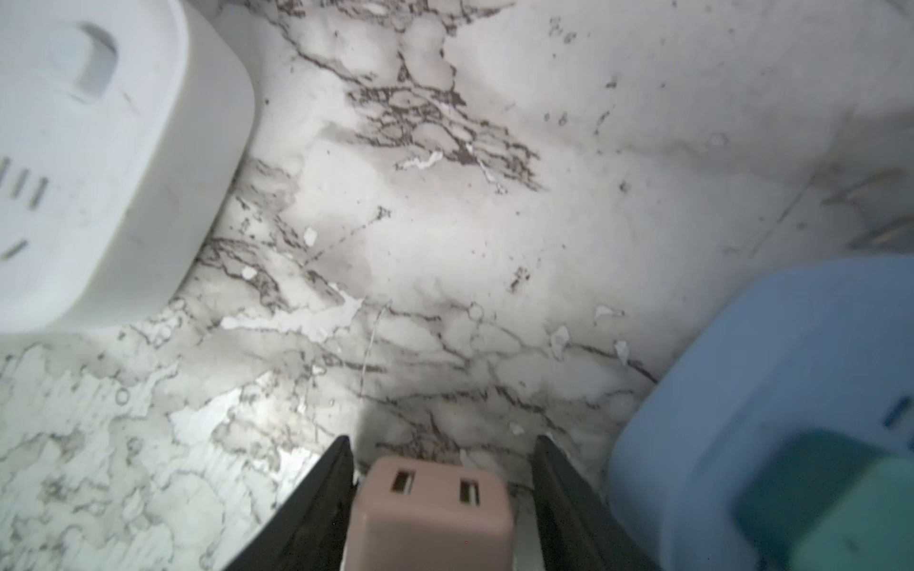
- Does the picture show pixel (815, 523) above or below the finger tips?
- In the picture, pixel (815, 523) is below the finger tips.
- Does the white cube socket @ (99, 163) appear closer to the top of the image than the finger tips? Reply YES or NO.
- YES.
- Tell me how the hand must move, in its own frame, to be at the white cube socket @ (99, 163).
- Looks like 8.5 centimeters to the left, 7.5 centimeters up and 2.3 centimeters forward.
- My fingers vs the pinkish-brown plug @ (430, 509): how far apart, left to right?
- Roughly 0.2 centimeters to the left for the pinkish-brown plug @ (430, 509).
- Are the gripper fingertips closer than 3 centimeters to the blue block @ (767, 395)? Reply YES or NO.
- NO
